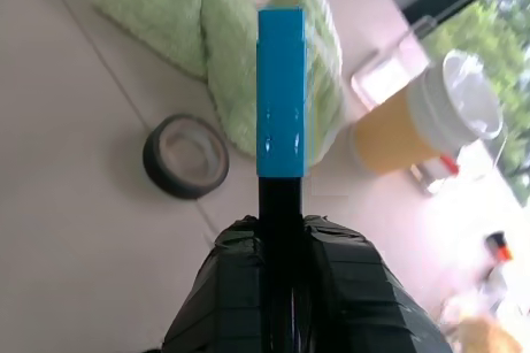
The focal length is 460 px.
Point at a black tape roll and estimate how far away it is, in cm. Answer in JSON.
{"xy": [187, 177], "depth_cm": 27.1}
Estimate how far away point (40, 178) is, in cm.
23.7
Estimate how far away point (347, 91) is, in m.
0.41
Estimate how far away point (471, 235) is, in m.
0.47
